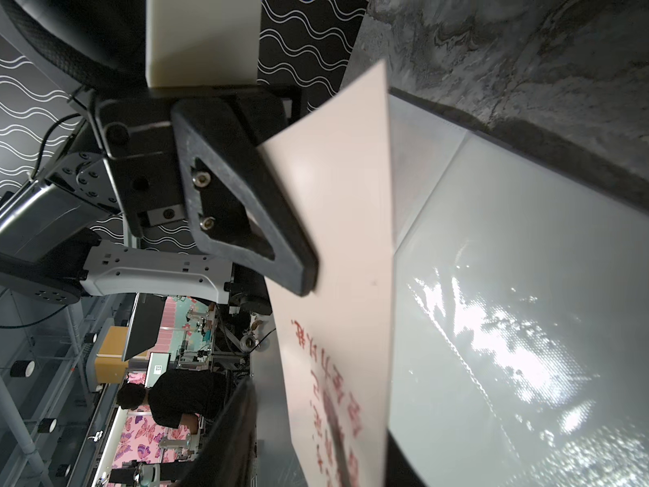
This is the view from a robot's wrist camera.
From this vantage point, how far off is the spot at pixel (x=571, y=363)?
144 mm
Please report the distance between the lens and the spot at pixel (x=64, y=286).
322 mm
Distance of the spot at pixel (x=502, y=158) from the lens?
179 mm
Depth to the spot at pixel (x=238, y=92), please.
114 mm
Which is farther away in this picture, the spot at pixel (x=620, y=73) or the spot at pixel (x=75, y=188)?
the spot at pixel (x=75, y=188)
